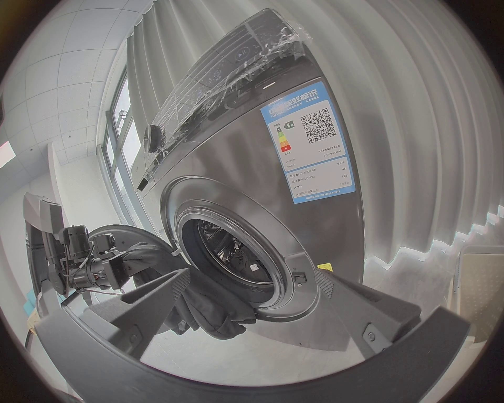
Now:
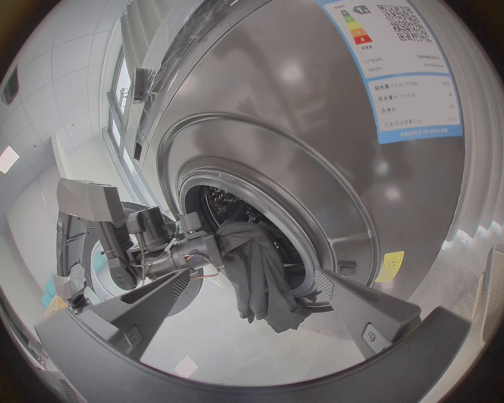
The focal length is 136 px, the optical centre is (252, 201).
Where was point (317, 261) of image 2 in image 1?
[279, 273]
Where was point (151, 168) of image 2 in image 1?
[153, 199]
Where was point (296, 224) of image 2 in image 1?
[261, 247]
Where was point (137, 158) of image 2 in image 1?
[140, 189]
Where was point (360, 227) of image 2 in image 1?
[299, 248]
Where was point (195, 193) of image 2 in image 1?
[190, 224]
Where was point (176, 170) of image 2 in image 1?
[176, 206]
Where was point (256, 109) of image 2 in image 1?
[231, 181]
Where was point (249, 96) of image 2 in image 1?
[227, 173]
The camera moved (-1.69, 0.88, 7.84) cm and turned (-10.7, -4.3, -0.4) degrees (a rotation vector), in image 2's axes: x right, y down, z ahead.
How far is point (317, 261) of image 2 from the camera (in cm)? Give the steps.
Same point in image 1: (279, 273)
Lens distortion: too large to triangulate
Estimated depth ≈ 14.7 cm
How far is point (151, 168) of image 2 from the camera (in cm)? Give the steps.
Same point in image 1: (153, 199)
Lens distortion: too large to triangulate
Estimated depth ≈ 27.6 cm
